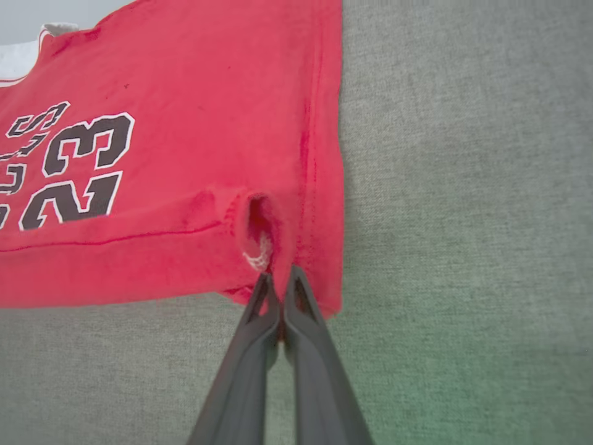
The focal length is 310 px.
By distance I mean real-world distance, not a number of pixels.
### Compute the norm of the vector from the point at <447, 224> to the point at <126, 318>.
about 17.3 cm

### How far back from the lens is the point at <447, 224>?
about 13.0 cm

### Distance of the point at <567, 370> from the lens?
about 10.5 cm

